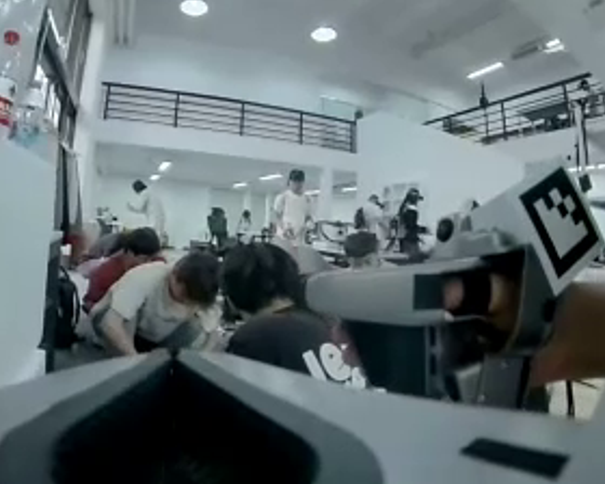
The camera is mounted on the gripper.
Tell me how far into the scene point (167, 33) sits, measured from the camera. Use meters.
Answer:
Along the camera's viewing axis, point (167, 33) is 5.201 m out.
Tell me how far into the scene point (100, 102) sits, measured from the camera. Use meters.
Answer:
Along the camera's viewing axis, point (100, 102) is 4.617 m out.
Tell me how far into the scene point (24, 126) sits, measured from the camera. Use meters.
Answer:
Along the camera's viewing axis, point (24, 126) is 0.506 m out.
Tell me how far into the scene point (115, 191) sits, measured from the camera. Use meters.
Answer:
Along the camera's viewing axis, point (115, 191) is 5.159 m out.
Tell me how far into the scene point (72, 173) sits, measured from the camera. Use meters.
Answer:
Along the camera's viewing axis, point (72, 173) is 1.800 m out.
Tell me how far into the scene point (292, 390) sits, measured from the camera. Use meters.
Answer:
Along the camera's viewing axis, point (292, 390) is 0.088 m out.
